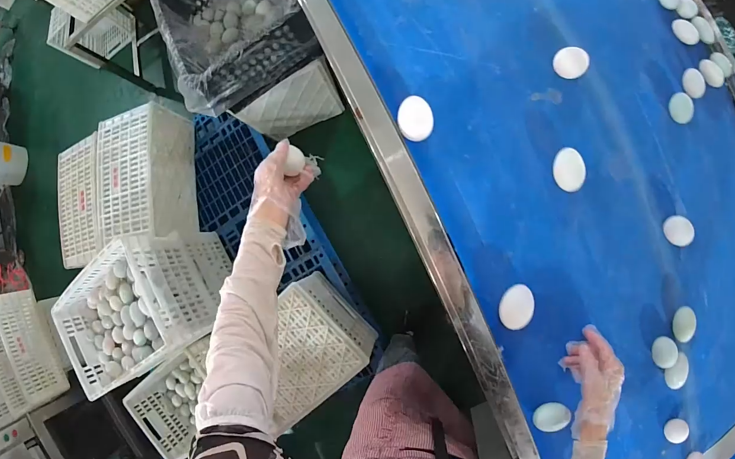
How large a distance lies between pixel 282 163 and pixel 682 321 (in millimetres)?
696

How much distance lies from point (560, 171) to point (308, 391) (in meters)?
0.884

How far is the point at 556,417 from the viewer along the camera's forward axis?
0.433 metres

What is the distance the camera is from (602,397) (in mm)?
369

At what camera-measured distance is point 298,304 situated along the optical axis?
3.242 ft

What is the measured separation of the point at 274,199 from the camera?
0.472m

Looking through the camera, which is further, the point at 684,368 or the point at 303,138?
the point at 303,138

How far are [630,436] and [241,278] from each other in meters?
0.686

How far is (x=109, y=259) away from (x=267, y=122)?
68.2 cm

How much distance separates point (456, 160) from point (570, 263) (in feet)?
0.727

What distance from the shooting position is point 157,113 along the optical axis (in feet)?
3.367

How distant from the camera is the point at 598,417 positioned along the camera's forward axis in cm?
35.4

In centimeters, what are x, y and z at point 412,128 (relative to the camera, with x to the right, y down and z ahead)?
(5.7, -13.0, 45.3)

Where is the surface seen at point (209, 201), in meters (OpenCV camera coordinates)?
(-0.600, -0.112, 1.290)

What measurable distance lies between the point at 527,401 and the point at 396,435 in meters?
0.236

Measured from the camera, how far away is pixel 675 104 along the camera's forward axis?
42.7 centimetres

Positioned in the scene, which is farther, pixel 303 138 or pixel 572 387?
pixel 303 138

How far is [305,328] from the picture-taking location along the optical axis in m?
0.982

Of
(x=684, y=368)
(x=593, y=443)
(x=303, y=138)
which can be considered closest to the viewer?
(x=593, y=443)

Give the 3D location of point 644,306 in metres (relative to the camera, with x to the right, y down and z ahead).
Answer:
(0.441, 0.118, 0.448)

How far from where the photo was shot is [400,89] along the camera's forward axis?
487mm

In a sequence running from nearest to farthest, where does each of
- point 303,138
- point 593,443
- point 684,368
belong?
point 593,443 < point 684,368 < point 303,138
